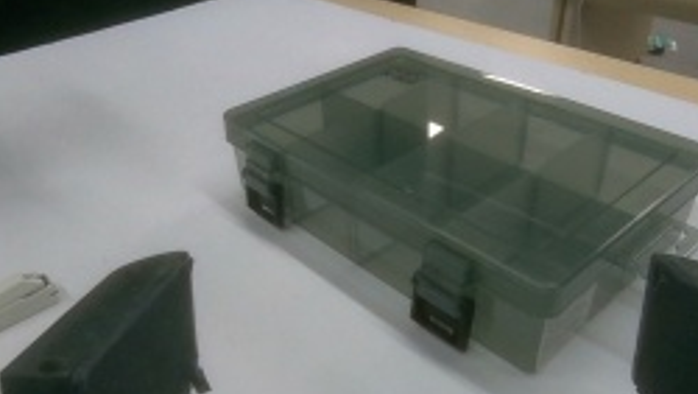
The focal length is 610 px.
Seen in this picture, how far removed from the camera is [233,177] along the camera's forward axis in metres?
0.36

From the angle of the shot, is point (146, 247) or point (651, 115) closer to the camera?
point (146, 247)

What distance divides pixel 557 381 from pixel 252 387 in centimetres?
11.3

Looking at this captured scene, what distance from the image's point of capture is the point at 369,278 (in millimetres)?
272

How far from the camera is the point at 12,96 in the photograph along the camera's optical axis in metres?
0.47

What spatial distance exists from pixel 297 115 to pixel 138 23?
1.090ft

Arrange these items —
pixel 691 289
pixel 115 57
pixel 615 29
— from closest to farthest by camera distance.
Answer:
pixel 691 289
pixel 115 57
pixel 615 29

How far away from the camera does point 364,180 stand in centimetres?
25.7

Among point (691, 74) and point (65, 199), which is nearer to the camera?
point (65, 199)

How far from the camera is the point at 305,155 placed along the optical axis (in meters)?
0.28

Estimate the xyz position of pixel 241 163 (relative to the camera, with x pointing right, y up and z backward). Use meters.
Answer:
(-0.057, 0.017, -0.328)

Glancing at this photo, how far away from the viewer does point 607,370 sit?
0.22 metres

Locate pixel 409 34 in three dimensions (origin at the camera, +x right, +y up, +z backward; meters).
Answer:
(0.053, 0.142, -0.548)

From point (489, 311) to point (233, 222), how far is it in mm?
152

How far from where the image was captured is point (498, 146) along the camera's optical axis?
0.33 metres

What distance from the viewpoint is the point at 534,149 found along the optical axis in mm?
335

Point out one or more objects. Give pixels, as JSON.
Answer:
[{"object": "box", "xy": [470, 191]}]

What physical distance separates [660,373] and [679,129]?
0.33m
